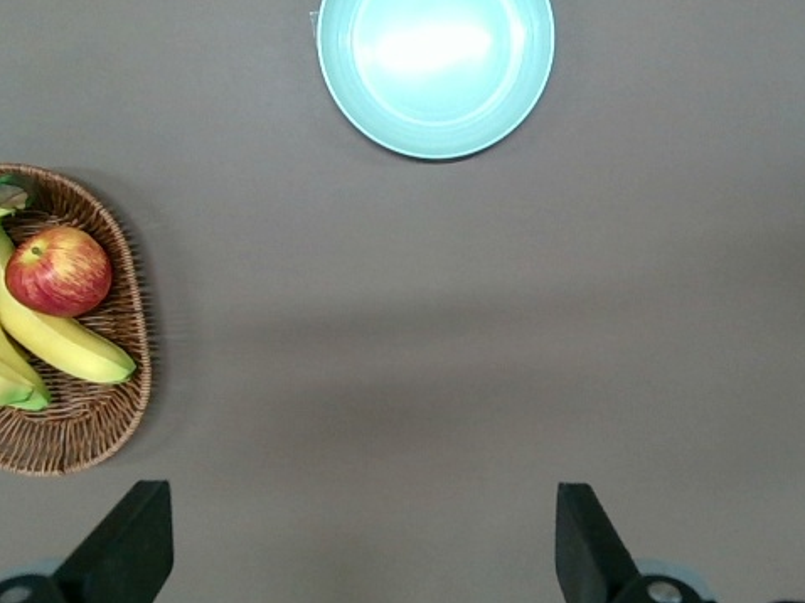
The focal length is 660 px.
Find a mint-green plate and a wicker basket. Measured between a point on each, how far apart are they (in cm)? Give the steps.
Mint-green plate: at (433, 36), depth ≈ 55.5 cm
Wicker basket: at (83, 430), depth ≈ 59.1 cm
Offset across the image ≈ 47.0 cm
Depth offset = 59.1 - 55.5 = 3.6 cm
Distance = sqrt(offset across the image^2 + depth offset^2) = sqrt(47.0^2 + 3.6^2) = 47.1 cm
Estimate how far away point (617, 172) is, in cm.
58.0
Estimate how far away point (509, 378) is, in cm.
60.3
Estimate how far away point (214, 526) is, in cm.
62.0
